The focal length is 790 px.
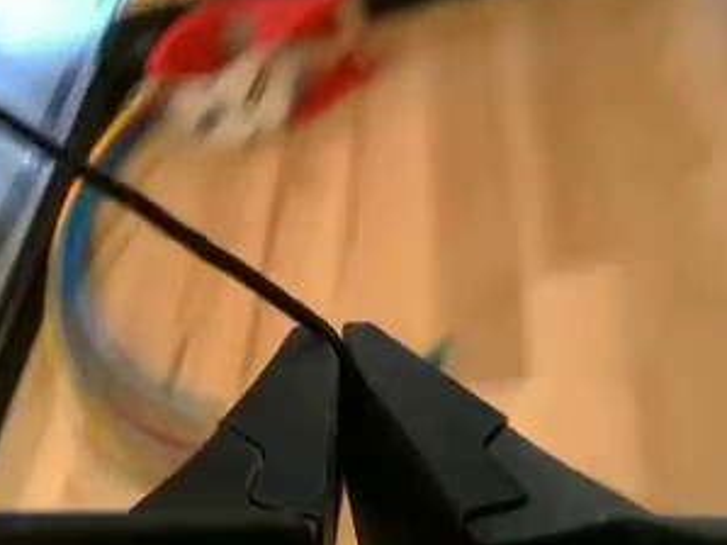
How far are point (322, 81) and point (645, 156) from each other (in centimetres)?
19.4

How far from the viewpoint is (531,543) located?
0.052 m

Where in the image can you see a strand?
(203,251)

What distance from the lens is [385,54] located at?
0.485 metres

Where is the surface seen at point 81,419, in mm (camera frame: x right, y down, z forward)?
(-141, 74, 382)

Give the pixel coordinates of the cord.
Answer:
[312, 322]

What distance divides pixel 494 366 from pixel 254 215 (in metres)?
0.168

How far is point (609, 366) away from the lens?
31.9cm

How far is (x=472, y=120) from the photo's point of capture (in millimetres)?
425

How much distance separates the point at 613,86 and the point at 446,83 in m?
0.089

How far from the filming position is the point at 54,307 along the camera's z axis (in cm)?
42.5

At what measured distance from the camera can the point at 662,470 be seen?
290 mm

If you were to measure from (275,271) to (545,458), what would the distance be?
0.340 meters

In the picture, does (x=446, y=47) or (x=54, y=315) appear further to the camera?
(x=446, y=47)

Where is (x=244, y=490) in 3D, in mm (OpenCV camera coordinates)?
(-10, 17, 63)

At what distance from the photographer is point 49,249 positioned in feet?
1.505

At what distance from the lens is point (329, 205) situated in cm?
42.1

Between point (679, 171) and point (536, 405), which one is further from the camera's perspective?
point (679, 171)

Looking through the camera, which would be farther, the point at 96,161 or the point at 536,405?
the point at 96,161
